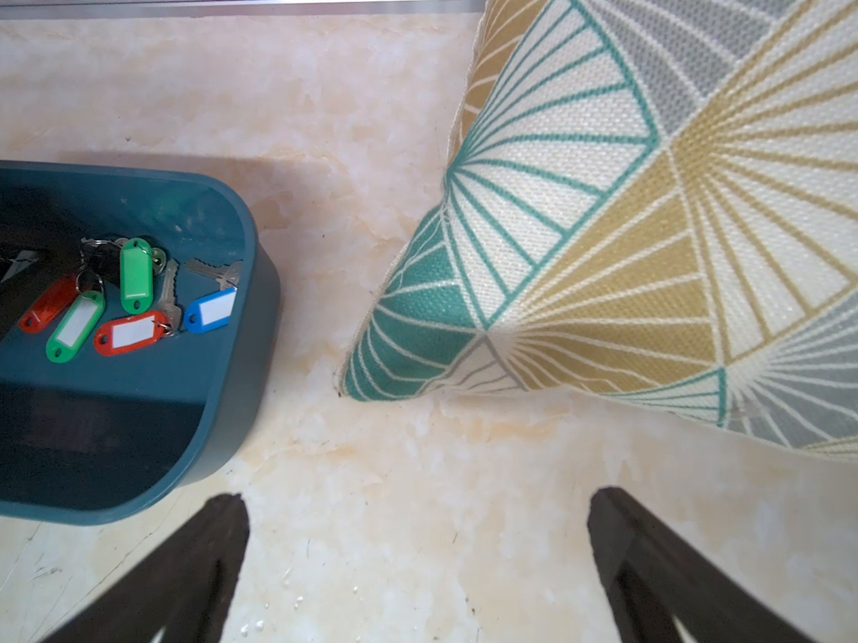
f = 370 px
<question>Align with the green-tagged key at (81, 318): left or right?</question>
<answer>Left.</answer>
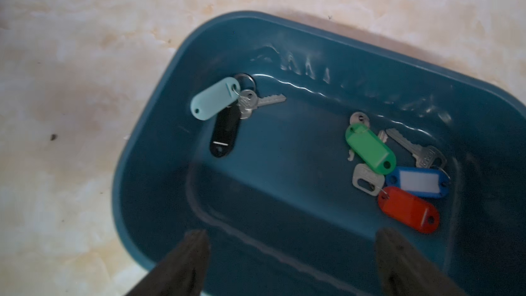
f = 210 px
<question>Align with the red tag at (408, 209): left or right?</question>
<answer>Right.</answer>
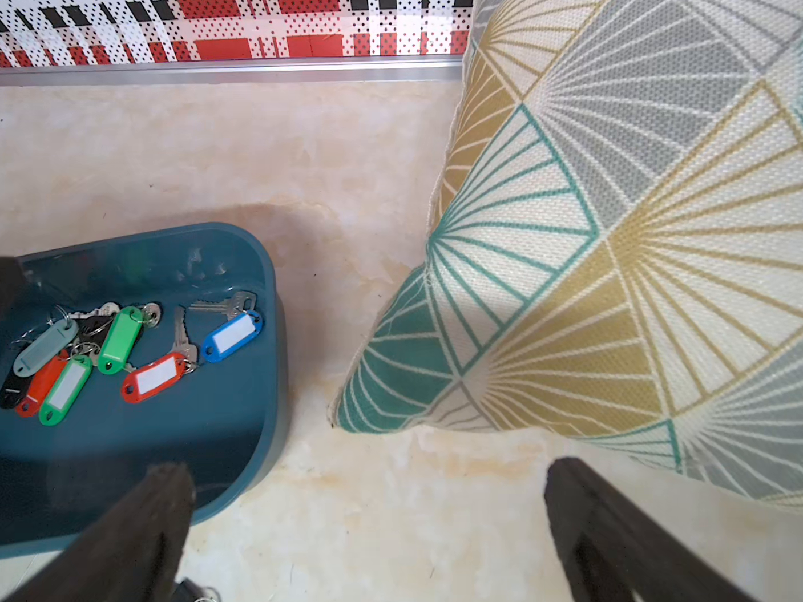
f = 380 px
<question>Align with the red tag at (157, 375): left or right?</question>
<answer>Left.</answer>
